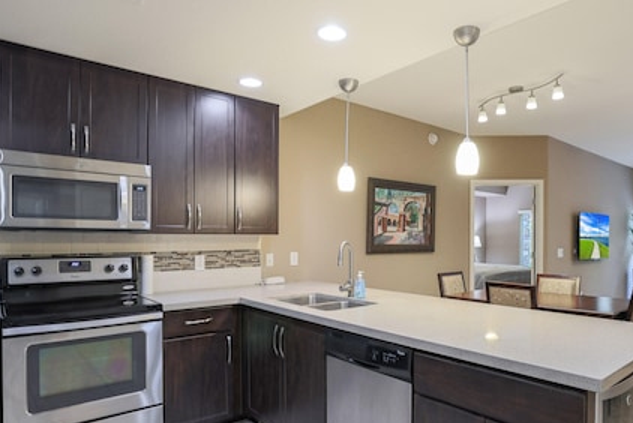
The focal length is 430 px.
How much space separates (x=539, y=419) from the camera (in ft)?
3.98

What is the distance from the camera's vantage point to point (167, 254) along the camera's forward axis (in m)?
3.29

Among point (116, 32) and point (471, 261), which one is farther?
point (471, 261)

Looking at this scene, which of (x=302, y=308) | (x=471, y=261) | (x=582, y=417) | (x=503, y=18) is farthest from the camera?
(x=471, y=261)

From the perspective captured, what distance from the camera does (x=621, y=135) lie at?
17.4 feet

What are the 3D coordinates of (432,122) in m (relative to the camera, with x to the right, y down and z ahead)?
(1.38, -1.03, 4.94)

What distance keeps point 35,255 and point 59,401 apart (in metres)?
0.95

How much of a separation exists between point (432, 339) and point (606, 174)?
6.83m

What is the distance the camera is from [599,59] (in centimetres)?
312

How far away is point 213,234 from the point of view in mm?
3375

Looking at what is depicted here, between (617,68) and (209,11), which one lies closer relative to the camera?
(209,11)

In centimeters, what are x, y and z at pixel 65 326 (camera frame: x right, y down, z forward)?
(-129, 61, 237)

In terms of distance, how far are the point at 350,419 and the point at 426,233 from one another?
312 cm

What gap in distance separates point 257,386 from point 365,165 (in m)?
2.43

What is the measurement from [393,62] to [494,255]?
8159 mm

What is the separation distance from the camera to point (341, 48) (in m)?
2.55

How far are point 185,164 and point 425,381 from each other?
227cm

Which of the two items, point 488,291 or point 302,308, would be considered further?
point 488,291

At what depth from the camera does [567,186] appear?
5.62 m

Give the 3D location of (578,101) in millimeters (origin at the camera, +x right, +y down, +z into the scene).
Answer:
(2618, -1097, 4048)

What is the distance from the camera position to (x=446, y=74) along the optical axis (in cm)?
355

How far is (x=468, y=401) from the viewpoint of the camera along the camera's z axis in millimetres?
1430

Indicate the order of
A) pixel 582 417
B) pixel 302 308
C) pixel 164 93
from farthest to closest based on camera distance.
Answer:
pixel 164 93, pixel 302 308, pixel 582 417
